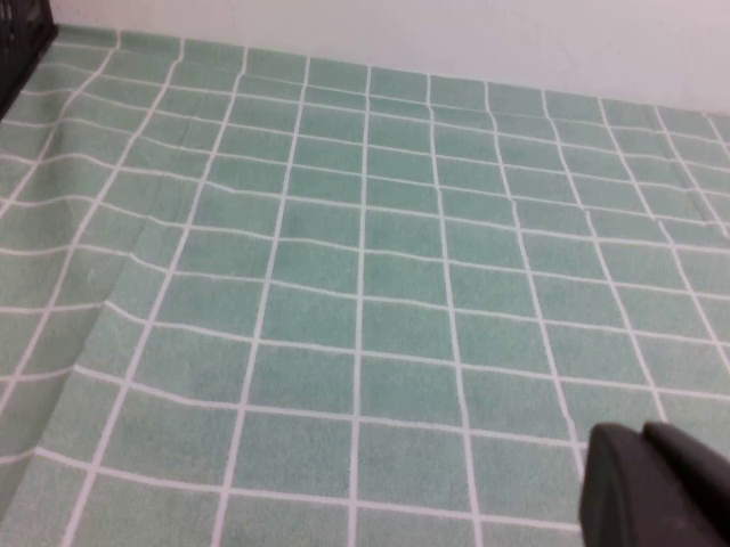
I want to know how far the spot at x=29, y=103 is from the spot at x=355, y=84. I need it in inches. roughly 8.8 in
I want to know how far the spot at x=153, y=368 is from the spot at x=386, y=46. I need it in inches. roughly 13.5 in
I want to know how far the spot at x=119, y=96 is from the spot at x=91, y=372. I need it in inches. roughly 9.4 in
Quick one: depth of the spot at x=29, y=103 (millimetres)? It's roughly 436 mm from the lens.
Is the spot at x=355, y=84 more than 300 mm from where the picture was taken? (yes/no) yes
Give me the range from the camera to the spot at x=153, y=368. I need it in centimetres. It's about 29.1 cm away.
